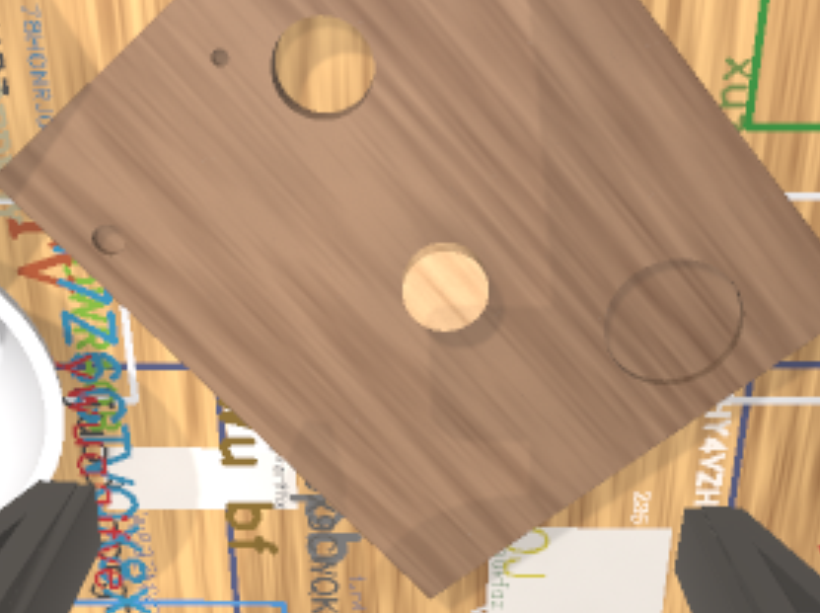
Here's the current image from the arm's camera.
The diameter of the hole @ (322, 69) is 1 in.
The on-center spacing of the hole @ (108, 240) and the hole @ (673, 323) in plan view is 6 in.
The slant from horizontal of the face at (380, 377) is 0°.
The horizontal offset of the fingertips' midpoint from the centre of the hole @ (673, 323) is 4 in.
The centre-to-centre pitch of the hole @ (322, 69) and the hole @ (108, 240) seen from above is 3 in.
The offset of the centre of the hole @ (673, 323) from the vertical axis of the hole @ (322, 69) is 5 in.
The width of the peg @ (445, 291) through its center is 1 in.
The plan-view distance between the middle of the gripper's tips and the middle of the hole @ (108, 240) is 3 in.
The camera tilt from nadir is 23°.
